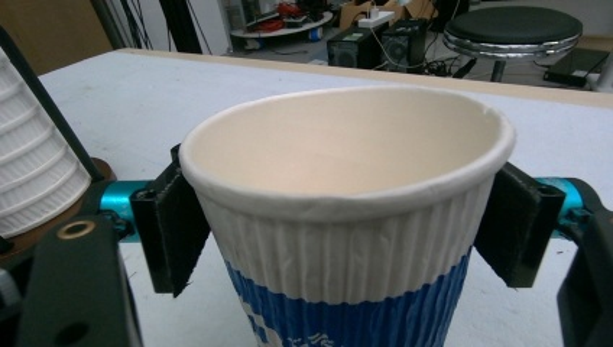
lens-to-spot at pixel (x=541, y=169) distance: 0.200 meters
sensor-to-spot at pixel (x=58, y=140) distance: 0.197 meters
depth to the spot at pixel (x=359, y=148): 0.098 meters
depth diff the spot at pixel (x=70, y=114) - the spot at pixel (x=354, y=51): -1.090 meters
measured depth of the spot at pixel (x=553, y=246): 0.152 meters
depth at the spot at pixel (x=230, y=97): 0.348 meters
